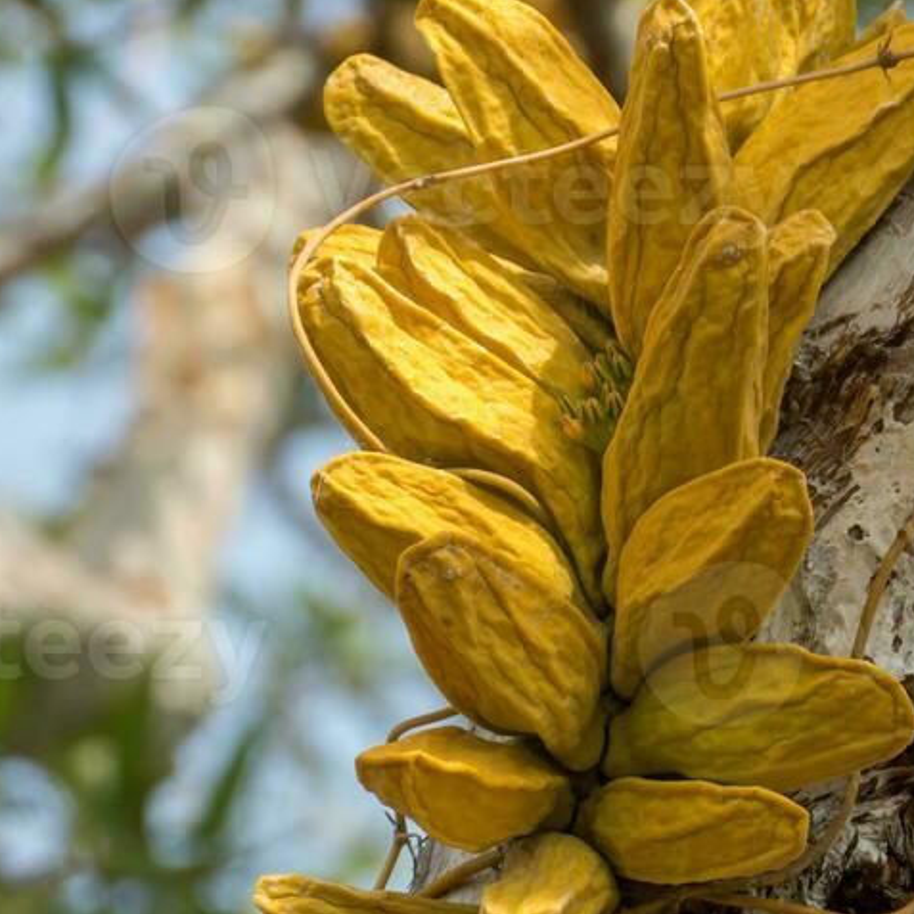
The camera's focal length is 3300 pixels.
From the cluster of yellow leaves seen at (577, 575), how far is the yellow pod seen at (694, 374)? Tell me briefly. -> Around 5.2 cm.
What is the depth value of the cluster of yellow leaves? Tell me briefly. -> It's roughly 65.3 cm from the lens.
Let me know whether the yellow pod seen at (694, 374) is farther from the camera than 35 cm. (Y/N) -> Y.
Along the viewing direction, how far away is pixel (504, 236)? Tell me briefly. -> The camera is 69.0 cm from pixel (504, 236).
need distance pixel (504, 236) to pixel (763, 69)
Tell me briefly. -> roughly 6.4 cm
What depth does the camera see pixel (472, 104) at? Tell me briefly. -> Pixel (472, 104) sits about 69.7 cm away.
